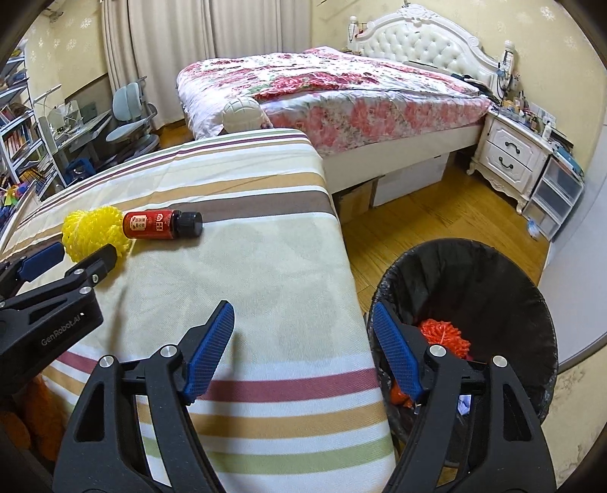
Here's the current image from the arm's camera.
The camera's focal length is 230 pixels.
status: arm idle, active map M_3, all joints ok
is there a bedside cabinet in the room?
yes, there's a white bedside cabinet by the bed.
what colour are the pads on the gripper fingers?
the pads on the gripper fingers are blue.
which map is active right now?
the active map is M_3.
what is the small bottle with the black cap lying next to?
the yellow mesh bundle
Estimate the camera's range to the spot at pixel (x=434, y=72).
104.3 cm
